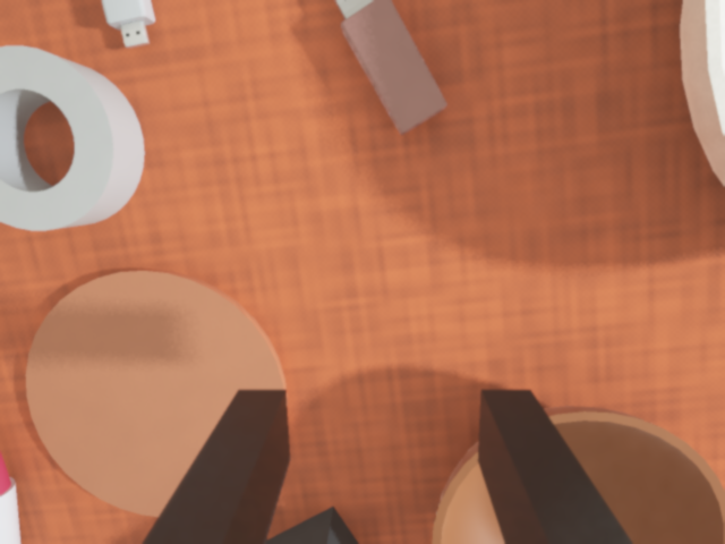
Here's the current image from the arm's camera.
What distance separates the coaster at (141, 380) from the camera?
It's roughly 17.9 centimeters from the lens.
Estimate the distance from the camera to the bowl at (623, 472).
17.4 centimeters, roughly.
Do you think the spot at (409, 342) or the plug at (391, 61) is closer to the camera?
The plug at (391, 61) is nearer the lens.
Which object lies further away from the lens, the spot at (196, 65) or the spot at (8, 466)?
The spot at (8, 466), it's more distant.
depth of the spot at (327, 65)
It's about 15.7 centimeters away.
Where along the depth axis is the spot at (257, 171), counting from the camera?
16.6 centimeters or so.
How far from the camera would you say the spot at (687, 118) is?
The depth is 15.5 centimeters.
